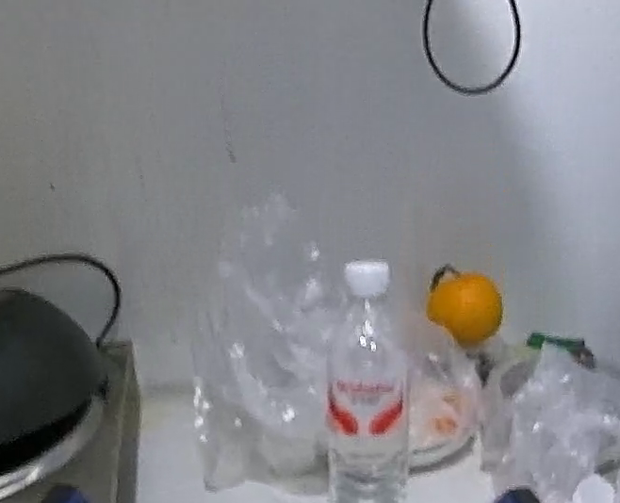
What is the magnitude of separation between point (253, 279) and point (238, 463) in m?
0.181

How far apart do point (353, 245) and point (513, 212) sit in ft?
0.795

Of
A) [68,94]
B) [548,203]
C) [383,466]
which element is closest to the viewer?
[383,466]

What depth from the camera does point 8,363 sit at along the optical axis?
452 mm

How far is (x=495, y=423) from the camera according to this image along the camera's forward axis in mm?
505

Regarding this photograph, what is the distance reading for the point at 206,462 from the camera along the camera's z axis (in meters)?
0.519

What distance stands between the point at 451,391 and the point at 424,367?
3.6 centimetres

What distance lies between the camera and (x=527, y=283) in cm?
81.4

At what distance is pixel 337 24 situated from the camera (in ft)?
2.298

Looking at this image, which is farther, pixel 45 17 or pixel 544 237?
pixel 544 237

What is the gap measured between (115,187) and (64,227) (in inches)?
3.21

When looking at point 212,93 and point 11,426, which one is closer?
point 11,426

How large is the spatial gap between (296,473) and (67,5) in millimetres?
611

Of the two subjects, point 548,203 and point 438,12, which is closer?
point 438,12

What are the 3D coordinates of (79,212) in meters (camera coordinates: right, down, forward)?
(-0.284, -0.055, 0.678)

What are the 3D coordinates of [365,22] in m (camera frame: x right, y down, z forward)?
(0.072, -0.300, 0.707)

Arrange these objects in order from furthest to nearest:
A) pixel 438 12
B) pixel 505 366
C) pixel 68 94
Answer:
pixel 438 12, pixel 68 94, pixel 505 366

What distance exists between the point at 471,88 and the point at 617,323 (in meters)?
0.474

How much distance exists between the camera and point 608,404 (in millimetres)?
396

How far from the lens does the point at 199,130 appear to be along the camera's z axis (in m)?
0.691

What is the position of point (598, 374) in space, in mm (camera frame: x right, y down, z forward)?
(238, 93, 423)

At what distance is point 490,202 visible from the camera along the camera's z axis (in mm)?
780

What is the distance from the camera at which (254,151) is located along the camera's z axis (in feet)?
2.326
